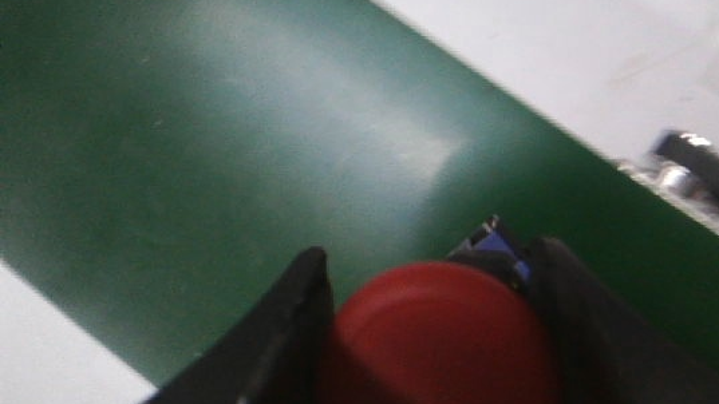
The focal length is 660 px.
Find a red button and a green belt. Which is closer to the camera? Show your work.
Red button: at (442, 360), depth ~ 8.9 cm
Green belt: at (243, 119), depth ~ 23.1 cm
Comparison: 8.9 < 23.1
Closer: red button
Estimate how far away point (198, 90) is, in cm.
23.3
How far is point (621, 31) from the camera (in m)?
0.293
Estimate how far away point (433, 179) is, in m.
0.222
